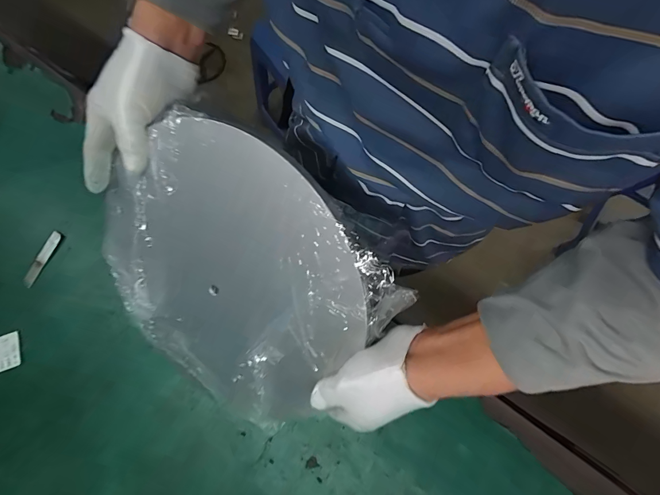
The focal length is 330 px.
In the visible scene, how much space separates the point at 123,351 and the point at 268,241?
1.264 ft

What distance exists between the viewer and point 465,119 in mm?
224

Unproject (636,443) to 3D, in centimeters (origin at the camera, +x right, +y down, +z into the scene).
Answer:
(135.7, 86.6, 148.4)

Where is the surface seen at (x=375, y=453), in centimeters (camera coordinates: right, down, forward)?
(6.7, 30.3, 49.3)

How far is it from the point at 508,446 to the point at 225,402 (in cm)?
41.5

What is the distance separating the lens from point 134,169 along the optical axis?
334 millimetres

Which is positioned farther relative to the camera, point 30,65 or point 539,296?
point 30,65

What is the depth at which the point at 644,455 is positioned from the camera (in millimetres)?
1433

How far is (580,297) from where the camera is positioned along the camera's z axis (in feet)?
0.712

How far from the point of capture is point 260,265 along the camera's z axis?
0.321m

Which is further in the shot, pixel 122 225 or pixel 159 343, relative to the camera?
pixel 159 343

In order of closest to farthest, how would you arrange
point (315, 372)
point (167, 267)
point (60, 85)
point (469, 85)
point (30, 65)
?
point (469, 85), point (315, 372), point (167, 267), point (30, 65), point (60, 85)

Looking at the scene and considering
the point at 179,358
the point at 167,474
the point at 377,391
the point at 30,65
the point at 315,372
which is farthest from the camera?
the point at 30,65

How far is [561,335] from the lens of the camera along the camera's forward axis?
21.6 cm

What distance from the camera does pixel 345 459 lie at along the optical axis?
48.8cm

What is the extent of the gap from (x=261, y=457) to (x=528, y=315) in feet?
1.415

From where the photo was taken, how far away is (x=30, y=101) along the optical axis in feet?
2.311

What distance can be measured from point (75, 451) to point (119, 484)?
0.080 metres

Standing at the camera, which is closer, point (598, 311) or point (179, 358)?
point (598, 311)

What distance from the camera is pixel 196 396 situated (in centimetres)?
51.2

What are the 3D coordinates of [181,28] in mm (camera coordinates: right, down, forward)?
(-137, -202, 310)

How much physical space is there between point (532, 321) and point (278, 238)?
0.206 m

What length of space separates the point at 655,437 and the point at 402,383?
198.1 centimetres
